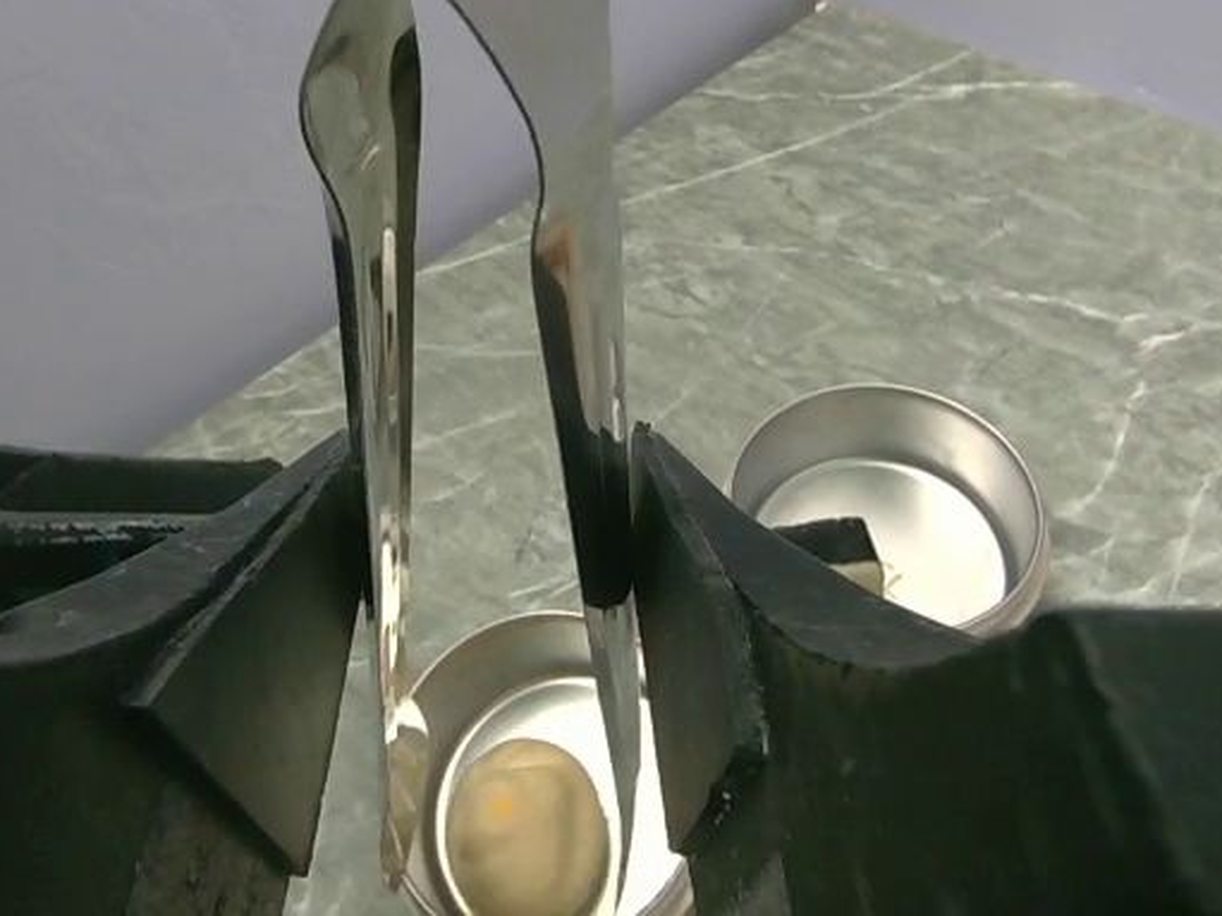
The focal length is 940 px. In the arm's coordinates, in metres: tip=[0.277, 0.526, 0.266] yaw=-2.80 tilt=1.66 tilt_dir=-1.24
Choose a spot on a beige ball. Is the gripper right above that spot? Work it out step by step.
Beige ball: pixel (524, 814)
Spot straight below the gripper: (680, 890)
Offset right in the picture ≈ -0.044 m
Offset up in the picture ≈ 0.013 m
Picture right, in the arm's axes = (cos(yaw), sin(yaw)) = (cos(-2.80), sin(-2.80)) = (-0.942, -0.335)
Picture up, in the arm's axes = (-sin(yaw), cos(yaw)) = (0.335, -0.942)
Move = offset right · picture right + offset up · picture up = -0.044 · (-0.942, -0.335) + 0.013 · (0.335, -0.942) = (0.046, 0.002) m
Target = tip + move = (0.277, 0.526) + (0.046, 0.002) = (0.323, 0.528) m
Distance to move = √(0.046² + 0.002²) = 0.046 m
Lined up (within 0.02 m)? 0.046 ≥ 0.02, so no
